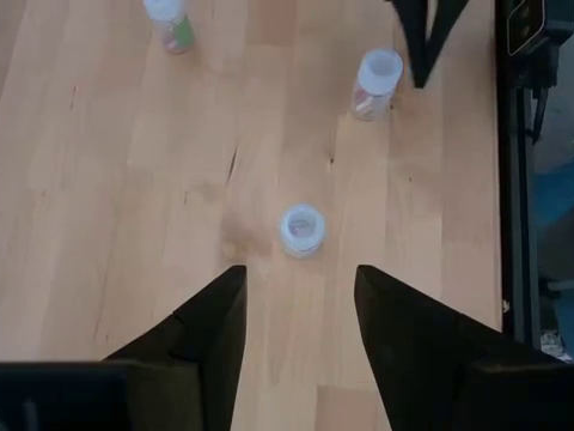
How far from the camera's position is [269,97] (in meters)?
0.364

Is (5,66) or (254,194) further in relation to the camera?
(5,66)

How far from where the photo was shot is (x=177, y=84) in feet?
1.202

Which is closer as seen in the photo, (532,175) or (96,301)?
(96,301)

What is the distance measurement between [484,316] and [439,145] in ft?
0.497

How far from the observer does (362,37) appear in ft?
1.245

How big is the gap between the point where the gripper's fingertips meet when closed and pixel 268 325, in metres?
0.221

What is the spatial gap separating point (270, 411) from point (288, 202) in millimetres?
171

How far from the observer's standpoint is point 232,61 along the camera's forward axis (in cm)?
37.2

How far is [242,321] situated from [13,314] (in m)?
0.323

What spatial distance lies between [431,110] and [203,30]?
23.2 centimetres

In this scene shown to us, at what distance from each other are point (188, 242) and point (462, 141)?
0.261m

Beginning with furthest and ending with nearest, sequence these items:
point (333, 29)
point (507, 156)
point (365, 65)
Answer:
point (333, 29), point (507, 156), point (365, 65)

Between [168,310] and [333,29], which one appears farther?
[333,29]

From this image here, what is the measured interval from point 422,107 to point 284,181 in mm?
146

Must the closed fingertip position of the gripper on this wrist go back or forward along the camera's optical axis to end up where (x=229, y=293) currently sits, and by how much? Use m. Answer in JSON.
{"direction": "back", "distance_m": 0.025}

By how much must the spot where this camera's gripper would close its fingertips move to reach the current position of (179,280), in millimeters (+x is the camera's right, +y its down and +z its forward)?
(-95, 35, 216)

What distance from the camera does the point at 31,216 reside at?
13.22 inches

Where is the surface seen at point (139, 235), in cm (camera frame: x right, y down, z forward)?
(-13.0, 1.7, 33.3)

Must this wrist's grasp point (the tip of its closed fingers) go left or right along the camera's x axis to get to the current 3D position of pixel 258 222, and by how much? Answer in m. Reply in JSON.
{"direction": "left", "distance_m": 0.029}

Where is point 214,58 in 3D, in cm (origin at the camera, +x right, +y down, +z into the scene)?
(-7.1, -15.3, 37.3)

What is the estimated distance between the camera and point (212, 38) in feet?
1.239

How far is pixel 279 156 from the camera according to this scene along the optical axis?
13.85 inches

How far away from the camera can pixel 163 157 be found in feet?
1.148

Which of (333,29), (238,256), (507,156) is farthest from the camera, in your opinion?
(333,29)

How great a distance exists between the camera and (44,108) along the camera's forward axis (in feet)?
1.179

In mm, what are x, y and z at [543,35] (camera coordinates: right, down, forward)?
(206, -145, 323)
